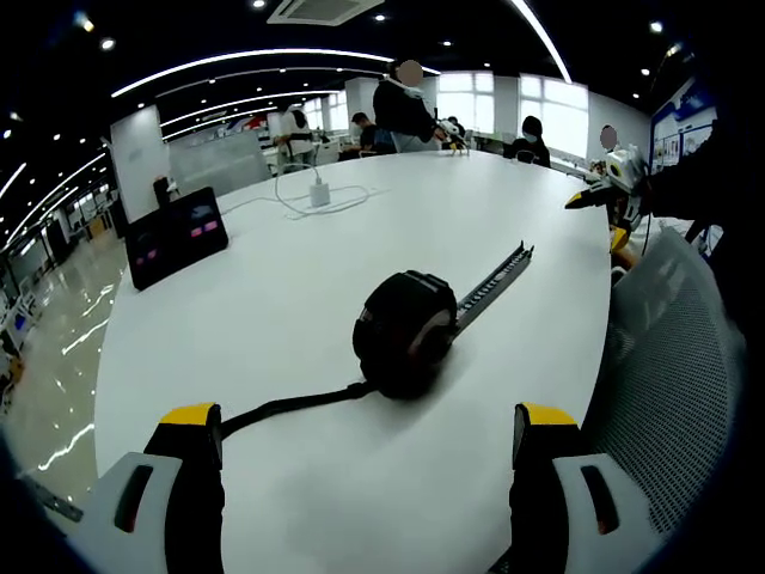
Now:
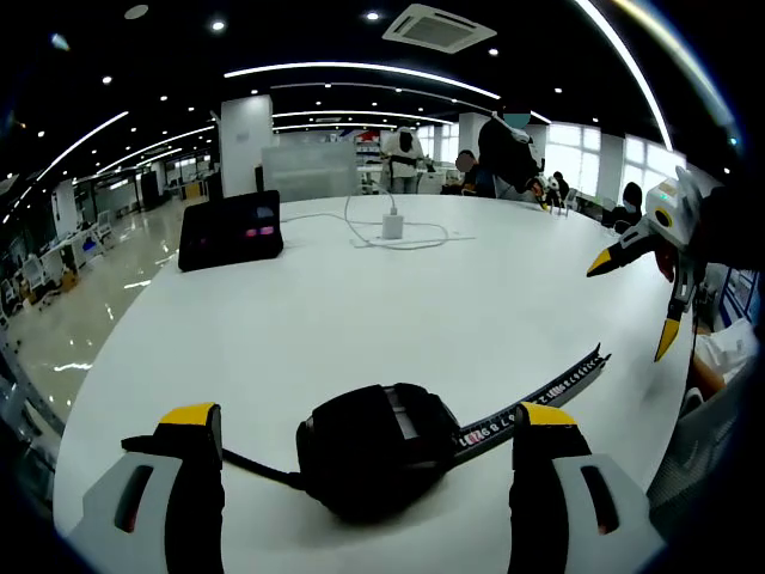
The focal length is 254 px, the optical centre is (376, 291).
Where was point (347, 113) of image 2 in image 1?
[232, 104]
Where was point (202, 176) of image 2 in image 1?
[102, 209]
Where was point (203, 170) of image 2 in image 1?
[102, 202]
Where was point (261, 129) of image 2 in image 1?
[151, 142]
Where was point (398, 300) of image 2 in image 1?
[353, 248]
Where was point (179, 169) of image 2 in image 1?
[79, 209]
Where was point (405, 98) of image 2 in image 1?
[290, 77]
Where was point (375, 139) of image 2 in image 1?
[263, 124]
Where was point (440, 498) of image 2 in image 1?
[459, 359]
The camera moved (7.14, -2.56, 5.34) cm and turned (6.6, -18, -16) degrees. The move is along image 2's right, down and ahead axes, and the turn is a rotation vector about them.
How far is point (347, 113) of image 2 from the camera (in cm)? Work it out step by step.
Match in image 1: (232, 104)
Lens distortion: too large to triangulate
Depth ~ 496.7 cm
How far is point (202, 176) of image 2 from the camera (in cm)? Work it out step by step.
Match in image 1: (102, 209)
Lens distortion: too large to triangulate
Depth ~ 400.8 cm
